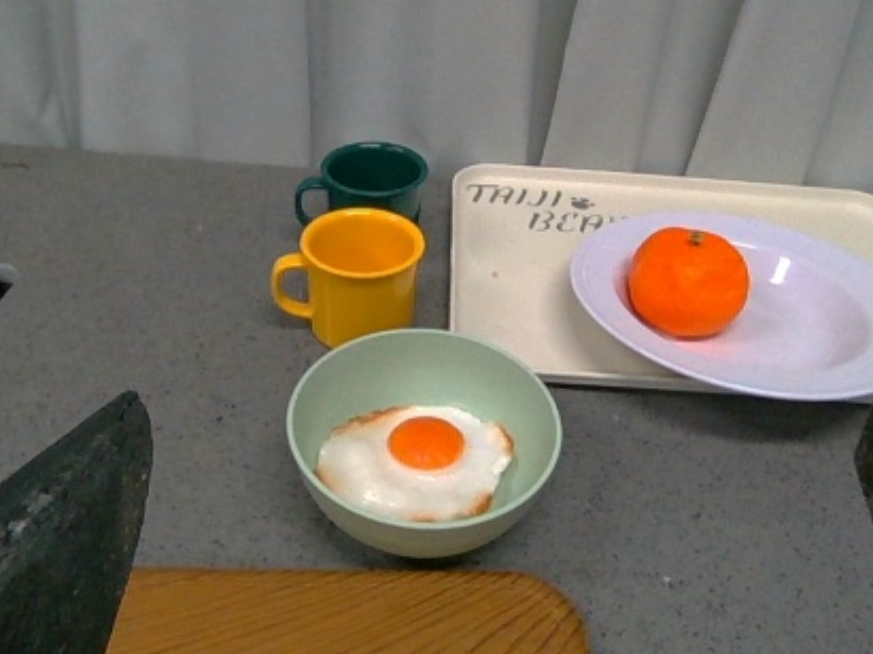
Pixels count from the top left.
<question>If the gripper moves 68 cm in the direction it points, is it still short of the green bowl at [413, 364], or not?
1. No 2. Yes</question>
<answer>1. No</answer>
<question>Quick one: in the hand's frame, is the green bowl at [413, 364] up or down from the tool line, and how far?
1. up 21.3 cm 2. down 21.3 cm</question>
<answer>2. down 21.3 cm</answer>
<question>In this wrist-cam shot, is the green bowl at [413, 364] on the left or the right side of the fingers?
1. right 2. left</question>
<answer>2. left</answer>
